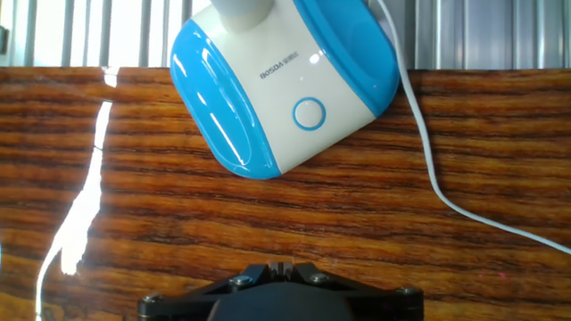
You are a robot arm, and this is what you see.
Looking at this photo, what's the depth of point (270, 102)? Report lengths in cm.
roughly 31.5 cm
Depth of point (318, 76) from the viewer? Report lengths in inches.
roughly 12.2 in
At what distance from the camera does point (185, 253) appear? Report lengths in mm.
roughly 355 mm
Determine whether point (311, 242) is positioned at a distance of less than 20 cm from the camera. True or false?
false
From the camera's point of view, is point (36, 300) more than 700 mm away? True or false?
false
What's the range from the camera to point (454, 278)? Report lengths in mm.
roughly 320 mm
